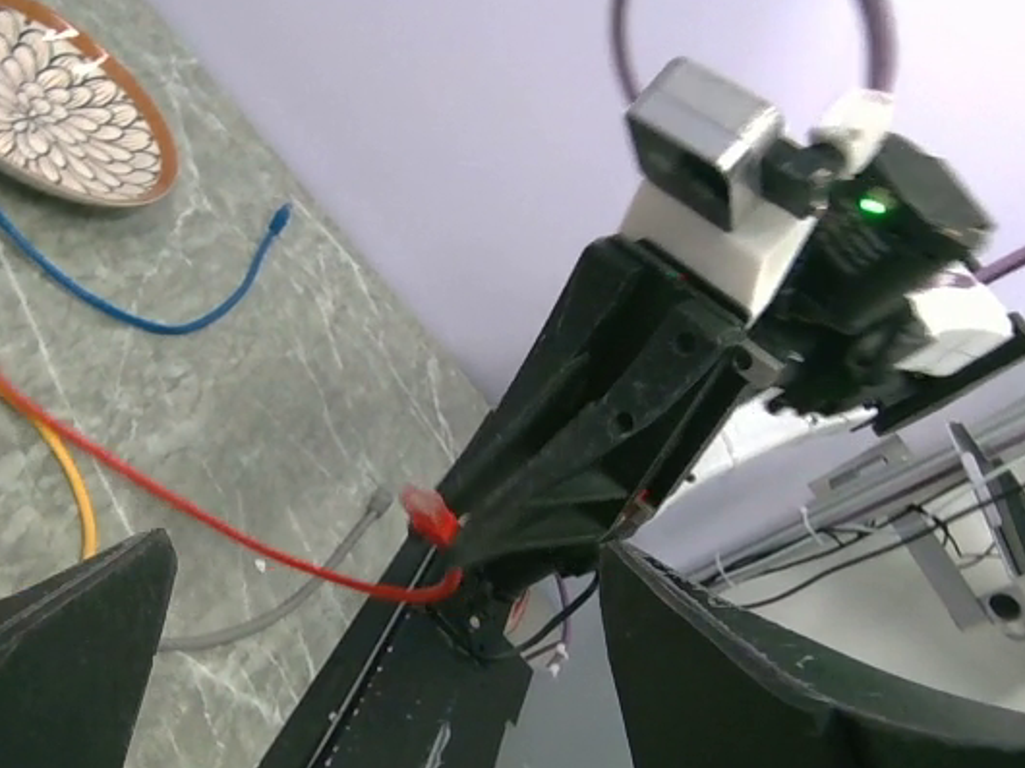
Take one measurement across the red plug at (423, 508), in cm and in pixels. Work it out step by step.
Real size ≈ 2.5 cm
Opposite edges: (406, 487), (452, 544)
Apparent size = sqrt((452 - 406)^2 + (544 - 487)^2) = 73 px
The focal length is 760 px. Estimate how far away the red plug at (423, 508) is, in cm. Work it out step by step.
Distance from the camera = focal length * real size / apparent size = 760 * 2.5 / 73 = 26.0 cm
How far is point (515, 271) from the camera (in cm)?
82.8
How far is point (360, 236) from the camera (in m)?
0.865
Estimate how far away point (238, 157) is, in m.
0.737
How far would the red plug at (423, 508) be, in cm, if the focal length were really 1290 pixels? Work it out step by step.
Distance from the camera = focal length * real size / apparent size = 1290 * 2.5 / 73 = 44.2 cm
